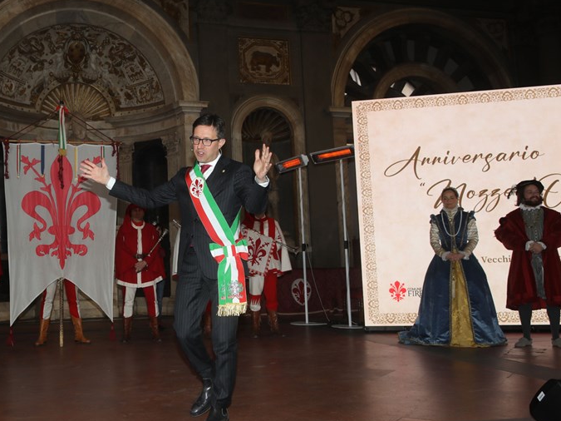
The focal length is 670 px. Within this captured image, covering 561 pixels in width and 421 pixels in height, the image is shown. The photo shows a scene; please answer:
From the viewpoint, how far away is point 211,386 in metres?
3.77

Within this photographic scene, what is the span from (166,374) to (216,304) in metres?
1.93

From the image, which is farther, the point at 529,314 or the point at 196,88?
the point at 196,88

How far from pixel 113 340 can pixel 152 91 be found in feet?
18.5

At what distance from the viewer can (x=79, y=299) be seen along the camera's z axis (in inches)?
463

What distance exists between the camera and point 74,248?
25.2 feet

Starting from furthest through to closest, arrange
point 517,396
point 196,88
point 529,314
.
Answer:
point 196,88 > point 529,314 > point 517,396

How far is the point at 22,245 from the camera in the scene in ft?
24.8

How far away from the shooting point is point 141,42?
11776 millimetres

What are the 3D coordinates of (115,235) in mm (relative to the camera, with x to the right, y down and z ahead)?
(-2175, 324, 8775)

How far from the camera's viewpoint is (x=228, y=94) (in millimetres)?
11903

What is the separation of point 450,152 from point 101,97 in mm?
7051

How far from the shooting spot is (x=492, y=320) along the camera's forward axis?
267 inches

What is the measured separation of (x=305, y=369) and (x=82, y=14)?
846 centimetres

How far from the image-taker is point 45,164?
7819 mm

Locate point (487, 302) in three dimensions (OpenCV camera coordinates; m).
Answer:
(2.10, 0.93, 6.80)

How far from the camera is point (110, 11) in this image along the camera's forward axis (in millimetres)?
11467

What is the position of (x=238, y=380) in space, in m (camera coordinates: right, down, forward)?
(-0.31, 1.25, 4.91)

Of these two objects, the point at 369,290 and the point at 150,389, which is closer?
the point at 150,389

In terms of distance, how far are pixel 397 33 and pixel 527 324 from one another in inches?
340

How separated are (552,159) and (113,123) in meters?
7.78

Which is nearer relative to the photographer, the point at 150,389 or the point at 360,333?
the point at 150,389

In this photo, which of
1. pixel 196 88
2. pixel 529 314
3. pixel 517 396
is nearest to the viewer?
pixel 517 396
